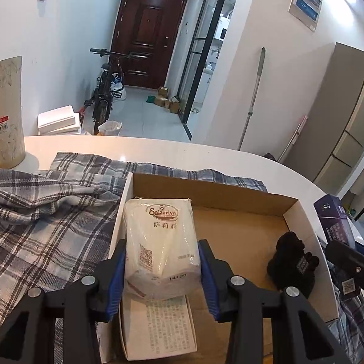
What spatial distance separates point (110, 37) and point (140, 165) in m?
3.63

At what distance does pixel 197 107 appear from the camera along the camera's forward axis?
8.363 feet

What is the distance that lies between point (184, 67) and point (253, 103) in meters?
1.82

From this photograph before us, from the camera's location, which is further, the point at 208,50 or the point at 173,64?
the point at 173,64

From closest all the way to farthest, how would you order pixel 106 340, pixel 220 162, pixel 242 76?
pixel 106 340
pixel 220 162
pixel 242 76

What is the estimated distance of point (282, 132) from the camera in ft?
5.11

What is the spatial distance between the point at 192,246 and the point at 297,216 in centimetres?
20.6

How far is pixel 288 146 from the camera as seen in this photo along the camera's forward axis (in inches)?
63.94

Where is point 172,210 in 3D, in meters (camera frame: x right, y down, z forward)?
(-0.006, 0.020, 0.130)

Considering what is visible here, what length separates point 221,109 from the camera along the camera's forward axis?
1343mm

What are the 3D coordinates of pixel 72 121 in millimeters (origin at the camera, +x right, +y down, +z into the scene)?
(-668, -387, 991)

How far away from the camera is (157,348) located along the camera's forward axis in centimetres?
7.5

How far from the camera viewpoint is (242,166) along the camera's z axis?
15.24 inches

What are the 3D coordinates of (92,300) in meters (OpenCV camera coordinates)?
(-0.037, 0.049, 0.061)

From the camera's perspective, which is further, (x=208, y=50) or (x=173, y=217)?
(x=208, y=50)

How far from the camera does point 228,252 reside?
197 mm

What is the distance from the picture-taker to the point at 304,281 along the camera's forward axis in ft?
0.50

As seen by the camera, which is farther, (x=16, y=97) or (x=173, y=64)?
(x=173, y=64)

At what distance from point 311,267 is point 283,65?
5.163 feet

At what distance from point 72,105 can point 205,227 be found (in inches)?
79.03

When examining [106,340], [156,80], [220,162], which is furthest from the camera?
[156,80]

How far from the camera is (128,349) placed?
2.75 inches

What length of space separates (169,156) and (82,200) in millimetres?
183
